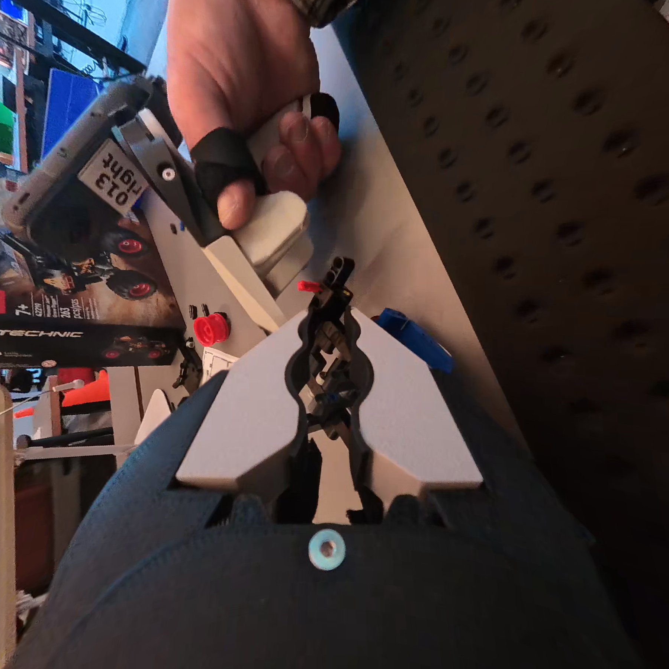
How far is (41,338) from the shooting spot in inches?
11.21

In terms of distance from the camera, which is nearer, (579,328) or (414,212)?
(579,328)

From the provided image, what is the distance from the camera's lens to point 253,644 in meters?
0.039

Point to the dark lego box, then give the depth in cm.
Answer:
[69,293], 30.9 cm

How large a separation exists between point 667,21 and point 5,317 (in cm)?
43.9

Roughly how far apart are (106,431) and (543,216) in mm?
1670

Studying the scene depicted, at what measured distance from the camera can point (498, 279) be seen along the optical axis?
0.441 ft

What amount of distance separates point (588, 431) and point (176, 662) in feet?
0.452

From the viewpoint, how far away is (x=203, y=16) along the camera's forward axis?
142 mm

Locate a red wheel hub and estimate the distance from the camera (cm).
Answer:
(211, 329), 29.2 cm

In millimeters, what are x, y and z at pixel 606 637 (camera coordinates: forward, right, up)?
(43, 39, -44)

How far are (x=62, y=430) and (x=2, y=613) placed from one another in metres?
1.475

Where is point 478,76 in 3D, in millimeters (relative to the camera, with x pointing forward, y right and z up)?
(142, 67, 119)

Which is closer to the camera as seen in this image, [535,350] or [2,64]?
[535,350]

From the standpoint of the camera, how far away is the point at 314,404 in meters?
0.141

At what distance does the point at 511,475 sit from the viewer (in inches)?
2.52

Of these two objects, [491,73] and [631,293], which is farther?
[491,73]

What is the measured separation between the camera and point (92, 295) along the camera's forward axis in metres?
0.324

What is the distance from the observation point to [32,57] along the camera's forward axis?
6.707 feet
